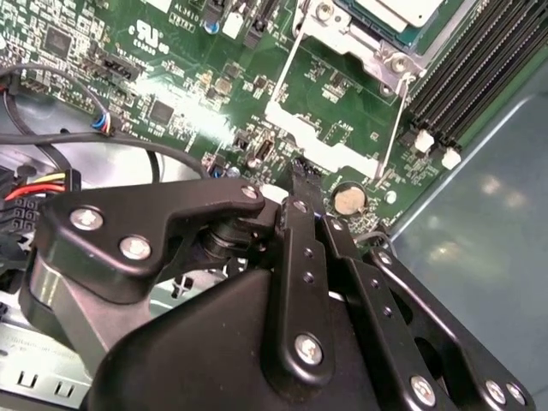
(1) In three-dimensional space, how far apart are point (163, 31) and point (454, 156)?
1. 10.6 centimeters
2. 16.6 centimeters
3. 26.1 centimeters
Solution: 2.
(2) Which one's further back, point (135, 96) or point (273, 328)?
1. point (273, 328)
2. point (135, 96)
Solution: 2.
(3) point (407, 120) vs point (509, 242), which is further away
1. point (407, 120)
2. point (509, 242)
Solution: 1.
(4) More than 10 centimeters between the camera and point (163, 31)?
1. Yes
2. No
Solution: 1.
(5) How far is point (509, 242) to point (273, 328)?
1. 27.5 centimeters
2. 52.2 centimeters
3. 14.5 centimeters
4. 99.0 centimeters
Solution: 3.
